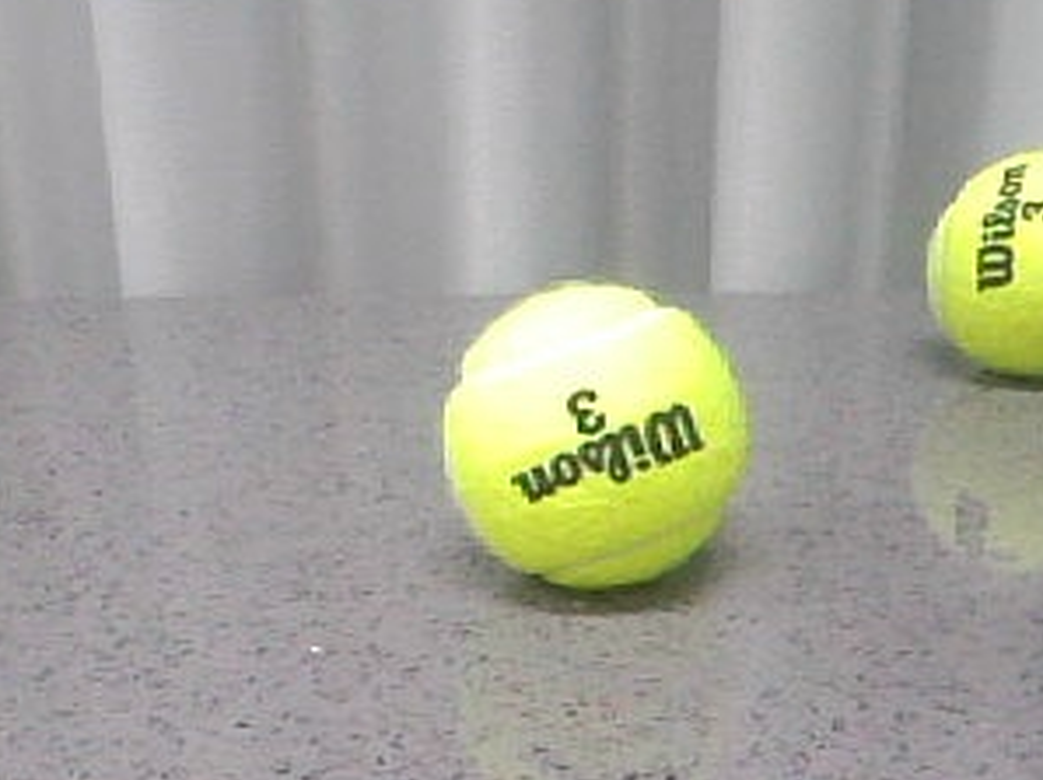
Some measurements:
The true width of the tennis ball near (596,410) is 6.4 cm.
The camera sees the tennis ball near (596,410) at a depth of 35.9 cm.
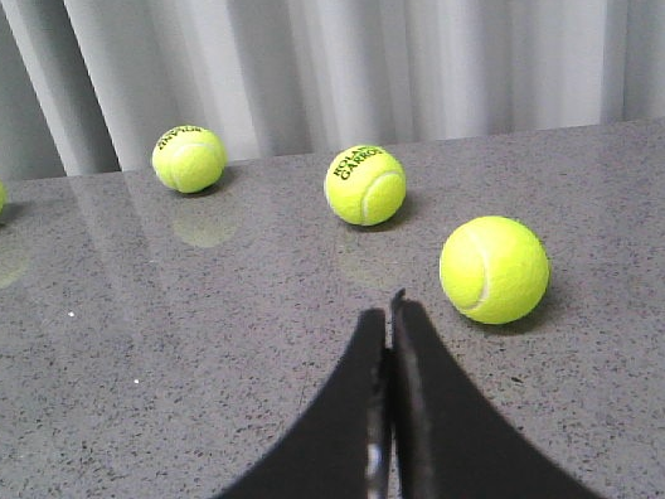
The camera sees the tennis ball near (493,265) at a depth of 36.3 cm.
